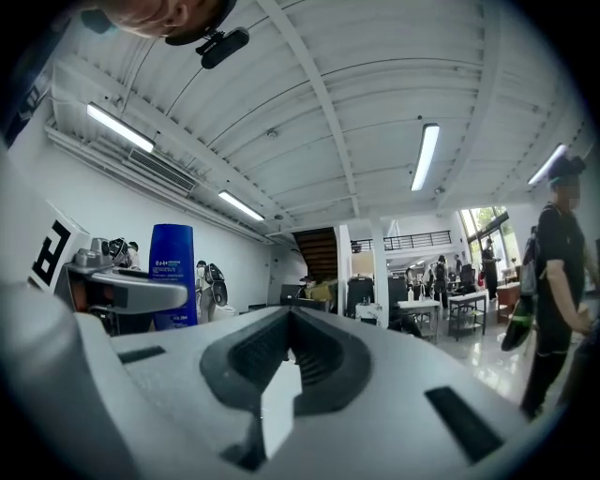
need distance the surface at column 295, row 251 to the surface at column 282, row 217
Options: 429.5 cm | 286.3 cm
286.3 cm
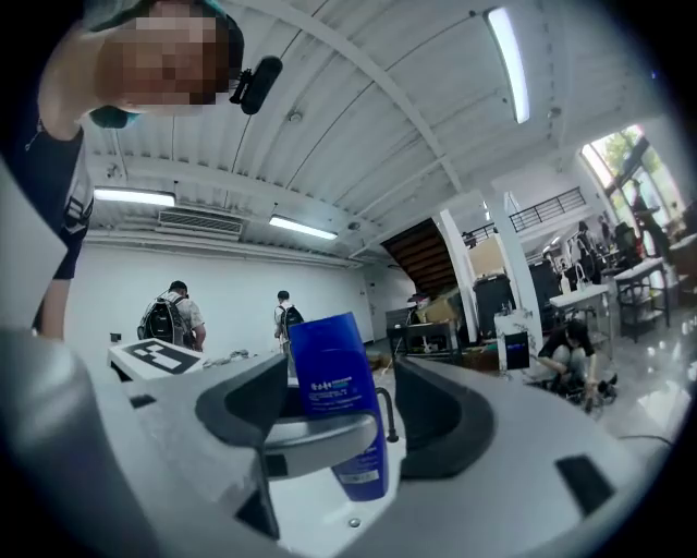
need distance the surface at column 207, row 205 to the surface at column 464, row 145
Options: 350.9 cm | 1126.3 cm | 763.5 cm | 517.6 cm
350.9 cm
